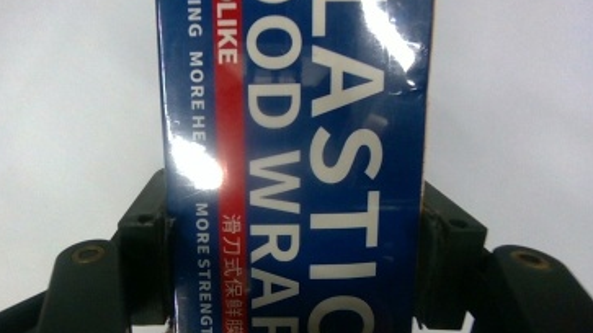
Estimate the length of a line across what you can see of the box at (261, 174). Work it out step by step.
Physical span: about 5.5 cm
Endpoints: (167, 174), (420, 174)
Span in pixels = 420 - 167 = 253 px
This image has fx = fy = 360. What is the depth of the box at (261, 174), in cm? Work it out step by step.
Distance from the camera = focal length * physical span / span in pixels = 360 * 5.5 / 253 = 7.8 cm
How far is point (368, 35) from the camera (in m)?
0.071
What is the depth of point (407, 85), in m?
0.073
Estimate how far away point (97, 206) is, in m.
0.216
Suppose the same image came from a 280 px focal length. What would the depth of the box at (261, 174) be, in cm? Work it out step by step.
Distance from the camera = focal length * physical span / span in pixels = 280 * 5.5 / 253 = 6.1 cm
